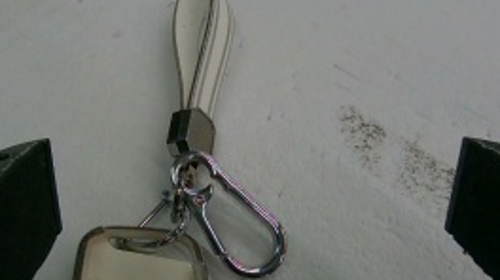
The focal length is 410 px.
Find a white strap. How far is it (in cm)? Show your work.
Pixel: (203, 19)
Edges: (175, 44), (230, 44)
Size in pixels = 230 - 175 = 55 px
True size ≈ 2.2 cm
Depth = focal length * true size / size in pixels = 410 * 2.2 / 55 = 16.4 cm
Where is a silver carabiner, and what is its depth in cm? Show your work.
Pixel: (196, 195)
Edges: (173, 163), (277, 267)
Size in pixels = sqrt((277 - 173)^2 + (267 - 163)^2) = 147 px
True size ≈ 4.6 cm
Depth = focal length * true size / size in pixels = 410 * 4.6 / 147 = 12.8 cm
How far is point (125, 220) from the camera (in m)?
0.14
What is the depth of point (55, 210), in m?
0.09
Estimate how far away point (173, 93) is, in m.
0.17
